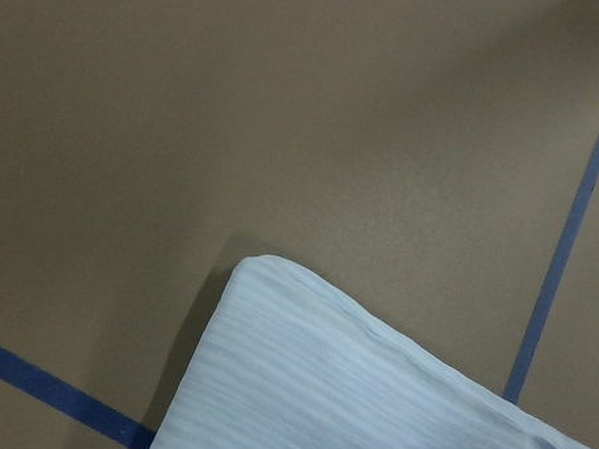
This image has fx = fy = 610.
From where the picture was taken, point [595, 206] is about 36.3 centimeters away.
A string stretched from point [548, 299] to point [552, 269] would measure 1.7 centimeters.
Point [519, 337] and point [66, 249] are 23.0 centimeters apart.
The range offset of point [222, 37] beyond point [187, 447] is 5.2 centimeters.
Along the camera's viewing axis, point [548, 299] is 33.5 centimeters out.
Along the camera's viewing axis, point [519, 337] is 32.2 centimeters out.
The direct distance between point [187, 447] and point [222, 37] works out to 18.1 centimeters.
